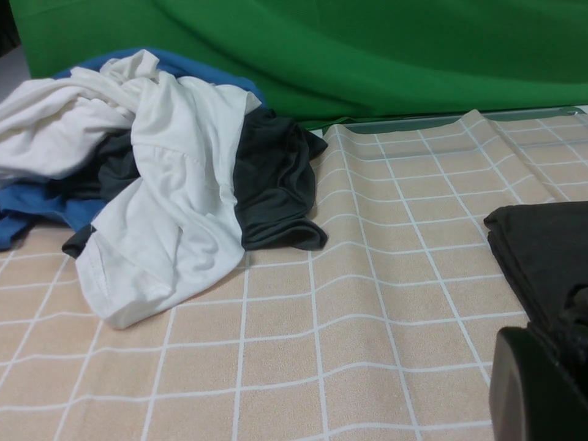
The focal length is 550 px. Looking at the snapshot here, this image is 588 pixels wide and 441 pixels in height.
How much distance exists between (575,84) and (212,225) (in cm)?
46.9

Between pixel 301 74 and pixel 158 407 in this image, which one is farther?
pixel 301 74

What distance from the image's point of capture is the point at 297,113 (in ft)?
2.16

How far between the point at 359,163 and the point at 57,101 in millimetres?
283

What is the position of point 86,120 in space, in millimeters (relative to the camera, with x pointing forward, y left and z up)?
(497, 180, 87)

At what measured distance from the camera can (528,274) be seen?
14.50 inches

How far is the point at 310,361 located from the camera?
1.101 ft

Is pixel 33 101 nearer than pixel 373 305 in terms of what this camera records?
No

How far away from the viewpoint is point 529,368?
94 millimetres

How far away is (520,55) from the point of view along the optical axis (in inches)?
24.44

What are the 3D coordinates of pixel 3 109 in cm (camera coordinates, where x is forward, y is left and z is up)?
(50.8, 25.5, 9.8)

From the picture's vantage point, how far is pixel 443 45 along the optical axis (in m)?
0.62

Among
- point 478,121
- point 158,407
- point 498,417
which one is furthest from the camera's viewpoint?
point 478,121

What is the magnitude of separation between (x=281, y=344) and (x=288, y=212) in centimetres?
15.0

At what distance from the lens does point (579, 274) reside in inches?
14.38

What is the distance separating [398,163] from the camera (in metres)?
0.55

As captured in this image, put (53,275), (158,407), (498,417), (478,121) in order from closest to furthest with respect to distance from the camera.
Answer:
(498,417)
(158,407)
(53,275)
(478,121)

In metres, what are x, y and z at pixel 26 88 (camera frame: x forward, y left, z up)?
(0.527, 0.244, 0.121)

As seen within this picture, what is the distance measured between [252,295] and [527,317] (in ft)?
0.61

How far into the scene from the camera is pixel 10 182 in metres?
0.51

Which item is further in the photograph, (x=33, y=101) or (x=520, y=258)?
(x=33, y=101)

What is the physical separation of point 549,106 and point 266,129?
35.2cm

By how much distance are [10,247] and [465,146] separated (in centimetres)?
43.7
